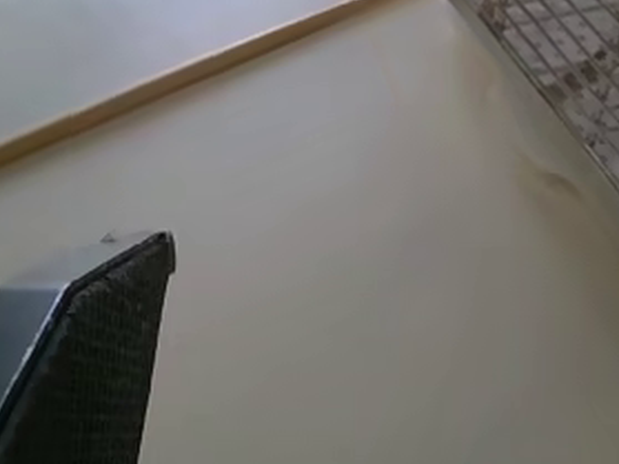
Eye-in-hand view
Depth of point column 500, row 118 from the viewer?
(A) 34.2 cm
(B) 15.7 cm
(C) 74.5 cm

A

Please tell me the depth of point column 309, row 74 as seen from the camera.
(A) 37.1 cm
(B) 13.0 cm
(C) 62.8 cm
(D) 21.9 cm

A

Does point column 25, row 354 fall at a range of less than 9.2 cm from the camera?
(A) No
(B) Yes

B

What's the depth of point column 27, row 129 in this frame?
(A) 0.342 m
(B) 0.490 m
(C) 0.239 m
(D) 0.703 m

A

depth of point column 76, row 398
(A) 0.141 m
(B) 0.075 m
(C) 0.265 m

B

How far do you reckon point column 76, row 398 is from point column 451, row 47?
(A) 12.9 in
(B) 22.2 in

A

